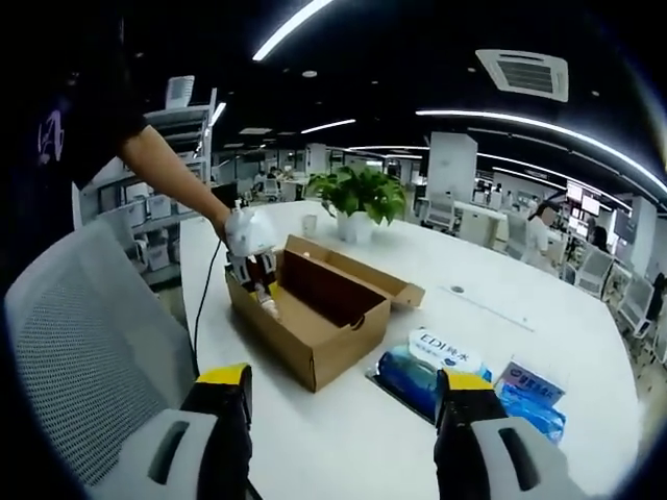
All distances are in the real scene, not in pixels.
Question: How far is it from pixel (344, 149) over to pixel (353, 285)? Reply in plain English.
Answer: It comes to 6109 mm.

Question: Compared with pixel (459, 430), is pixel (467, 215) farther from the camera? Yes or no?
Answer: Yes.

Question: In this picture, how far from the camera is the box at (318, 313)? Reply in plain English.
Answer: It's 428 mm away.

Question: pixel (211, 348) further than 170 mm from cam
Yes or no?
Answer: Yes.

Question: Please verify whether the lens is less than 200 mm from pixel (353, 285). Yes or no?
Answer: No.

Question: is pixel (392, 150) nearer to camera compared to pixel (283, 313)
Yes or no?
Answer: No.

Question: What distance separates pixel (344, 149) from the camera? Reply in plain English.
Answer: Estimated at 5503 mm.

